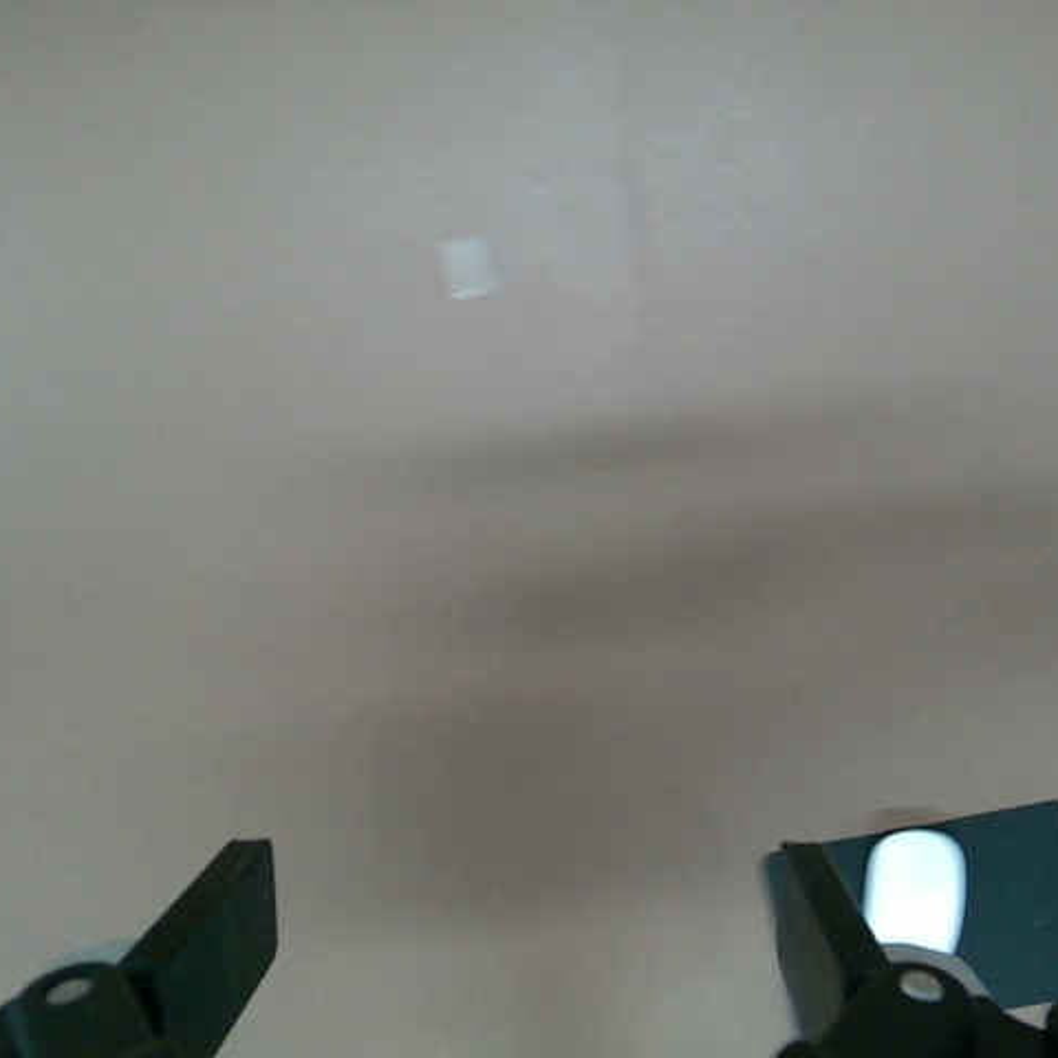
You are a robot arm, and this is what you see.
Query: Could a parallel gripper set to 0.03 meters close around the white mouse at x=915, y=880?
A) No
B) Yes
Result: A) No
